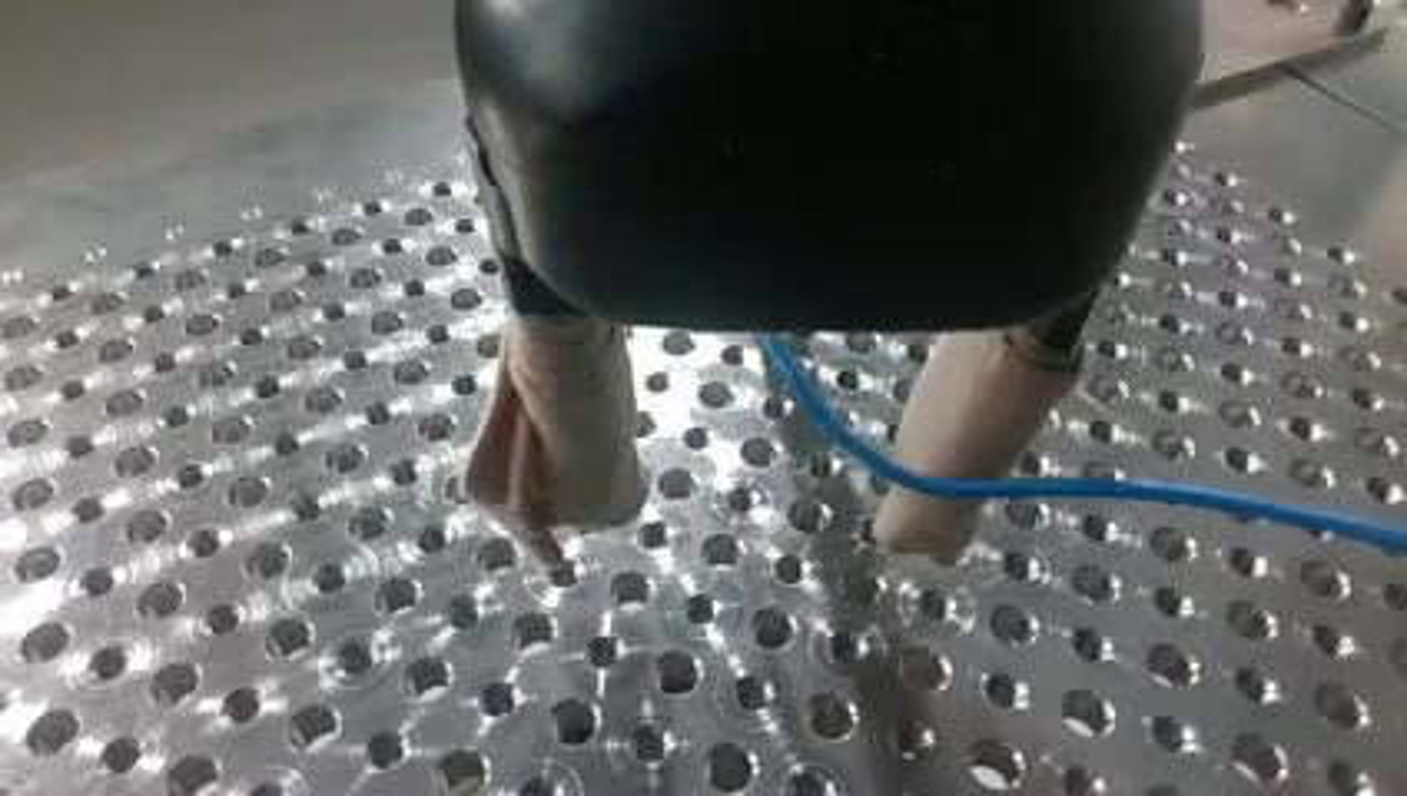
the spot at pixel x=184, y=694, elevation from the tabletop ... 0.0 cm
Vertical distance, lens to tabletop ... 16.1 cm
